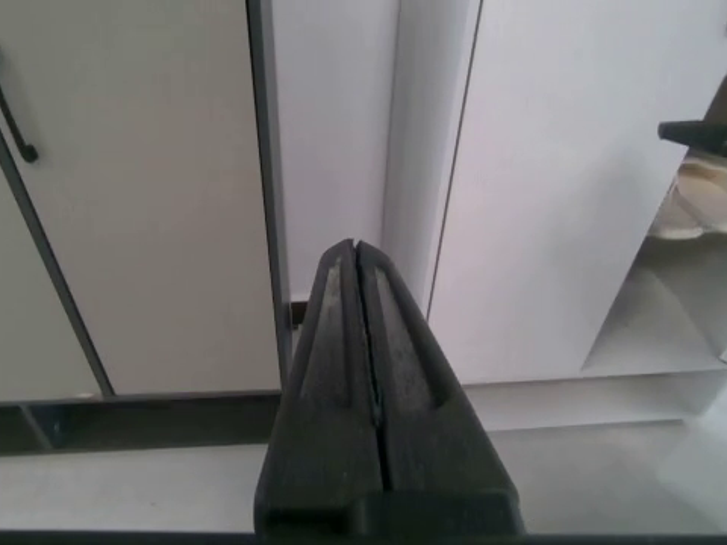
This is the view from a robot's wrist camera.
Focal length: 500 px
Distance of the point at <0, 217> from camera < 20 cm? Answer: Nope.
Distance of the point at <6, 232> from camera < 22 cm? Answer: Nope.
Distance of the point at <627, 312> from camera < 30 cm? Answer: Nope.
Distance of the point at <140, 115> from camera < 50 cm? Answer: Yep.
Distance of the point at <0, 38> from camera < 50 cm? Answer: Yep.
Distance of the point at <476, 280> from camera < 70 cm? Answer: Yep.
